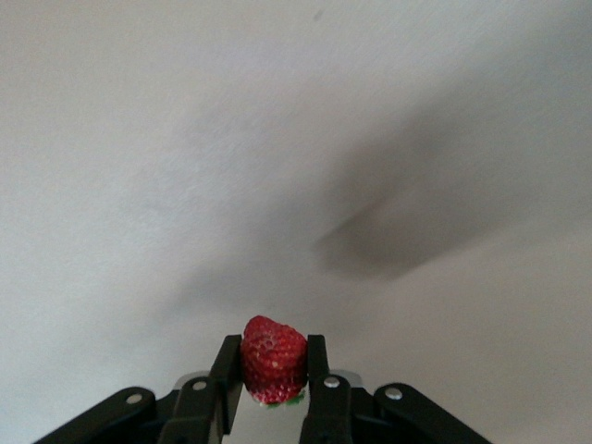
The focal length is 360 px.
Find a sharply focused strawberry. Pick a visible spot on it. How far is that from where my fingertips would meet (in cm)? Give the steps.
Where the fingertips would meet: pixel (274, 353), depth ≈ 16.4 cm
Sharply focused strawberry: pixel (274, 360), depth ≈ 13.1 cm
Ahead = object depth - fingertip depth = 13.1 - 16.4 = -3.3 cm
Right of the fingertips ≈ 0.2 cm
Down from the fingertips ≈ -1.0 cm
Total distance = √(ahead² + right² + down²) = √((-3.3)² + 0.2² + (-1.0)²) = 3.5 cm
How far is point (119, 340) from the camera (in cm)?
25.9
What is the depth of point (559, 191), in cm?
15.6
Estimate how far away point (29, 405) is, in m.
0.324
